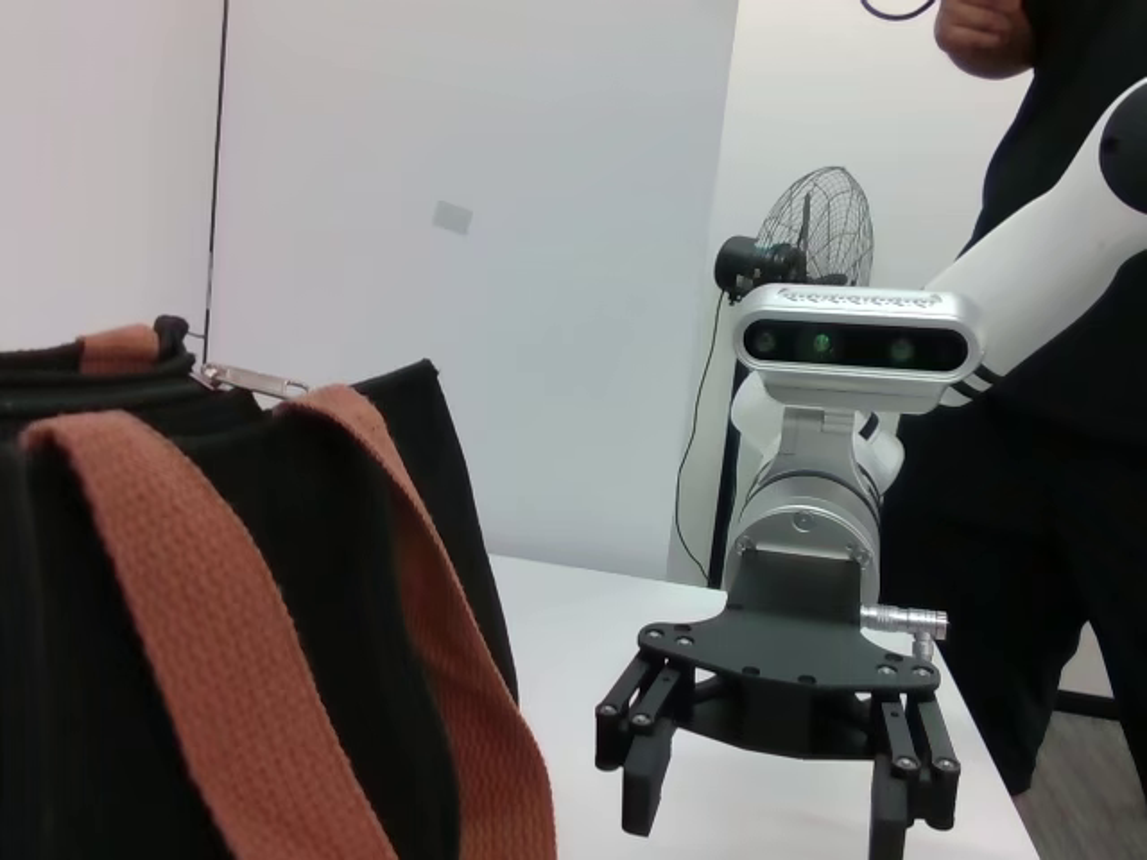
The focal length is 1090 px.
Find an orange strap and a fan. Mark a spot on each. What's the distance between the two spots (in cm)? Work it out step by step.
Orange strap: pixel (120, 350), depth ~ 27.7 cm
Fan: pixel (830, 223), depth ~ 283.4 cm
Offset in the image plane ~ 96.3 cm
Depth offset = 283.4 - 27.7 = 255.7 cm
Distance = sqrt(offset in the image plane**2 + depth offset**2) = sqrt(96.3**2 + 255.7**2) = 273.2 cm
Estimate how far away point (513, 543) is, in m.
0.896
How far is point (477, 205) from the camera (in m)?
0.854
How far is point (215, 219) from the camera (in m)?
0.882
